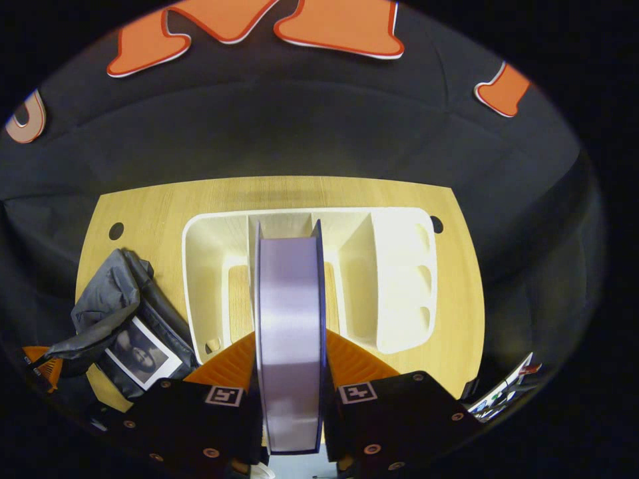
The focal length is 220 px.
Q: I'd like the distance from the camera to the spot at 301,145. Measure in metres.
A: approximately 0.370 m
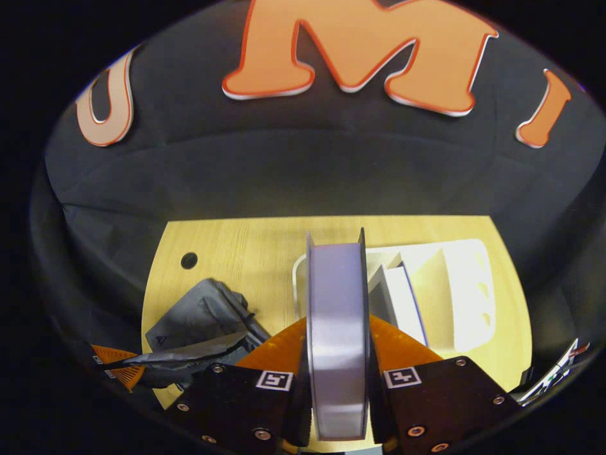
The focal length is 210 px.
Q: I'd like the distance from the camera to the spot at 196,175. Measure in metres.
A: approximately 0.379 m
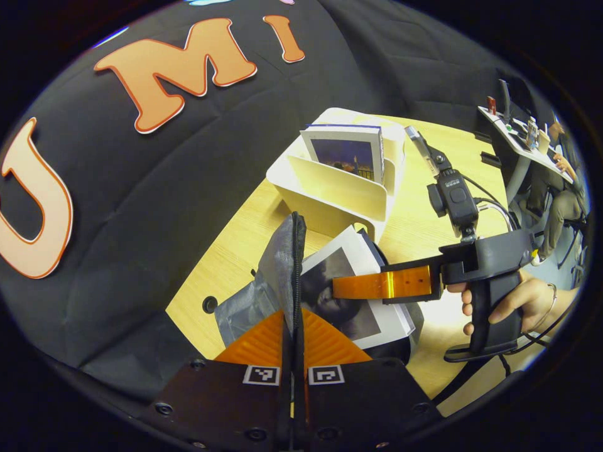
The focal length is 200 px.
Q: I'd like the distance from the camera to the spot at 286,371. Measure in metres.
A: approximately 0.066 m
